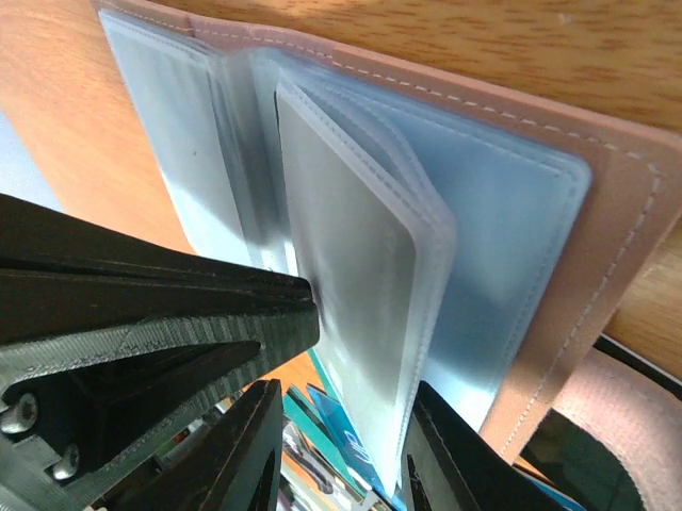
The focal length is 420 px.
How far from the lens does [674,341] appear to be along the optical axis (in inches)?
2.56

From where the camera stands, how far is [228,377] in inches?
3.88

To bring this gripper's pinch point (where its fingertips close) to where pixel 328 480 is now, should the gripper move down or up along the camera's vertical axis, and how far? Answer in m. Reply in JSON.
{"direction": "down", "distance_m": 0.124}

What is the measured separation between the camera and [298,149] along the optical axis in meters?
0.082

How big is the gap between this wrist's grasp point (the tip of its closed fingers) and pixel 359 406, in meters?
0.017

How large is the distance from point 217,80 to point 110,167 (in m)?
0.179

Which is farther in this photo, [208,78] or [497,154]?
[208,78]

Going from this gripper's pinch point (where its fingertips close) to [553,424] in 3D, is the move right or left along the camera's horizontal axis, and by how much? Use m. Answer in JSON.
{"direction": "right", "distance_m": 0.047}

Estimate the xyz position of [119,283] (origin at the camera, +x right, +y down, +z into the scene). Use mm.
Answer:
(-44, 6, 84)

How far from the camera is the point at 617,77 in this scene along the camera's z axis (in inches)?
2.03

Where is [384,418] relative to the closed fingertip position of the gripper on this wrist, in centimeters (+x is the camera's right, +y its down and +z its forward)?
(1.0, 0.5, 0.3)

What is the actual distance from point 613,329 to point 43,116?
1.142ft

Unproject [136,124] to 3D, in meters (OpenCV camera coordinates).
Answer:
(-0.084, -0.054, 0.173)

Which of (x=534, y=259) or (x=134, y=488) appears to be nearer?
(x=534, y=259)

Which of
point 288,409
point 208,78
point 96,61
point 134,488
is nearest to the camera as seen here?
point 208,78

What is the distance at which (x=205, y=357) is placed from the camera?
0.104m

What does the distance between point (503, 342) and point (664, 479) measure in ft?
0.114

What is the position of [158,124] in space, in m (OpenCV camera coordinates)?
(-0.054, -0.039, 0.126)

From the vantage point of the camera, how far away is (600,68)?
5.2 cm

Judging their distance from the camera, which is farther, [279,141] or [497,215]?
[279,141]

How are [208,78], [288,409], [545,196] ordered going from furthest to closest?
[288,409], [208,78], [545,196]

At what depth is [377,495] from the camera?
22.0cm

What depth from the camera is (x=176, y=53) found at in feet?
0.317

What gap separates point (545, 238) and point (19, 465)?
10.9 cm

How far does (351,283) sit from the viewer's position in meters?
0.083

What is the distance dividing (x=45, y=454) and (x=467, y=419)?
97mm

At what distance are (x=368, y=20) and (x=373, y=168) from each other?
0.093 feet
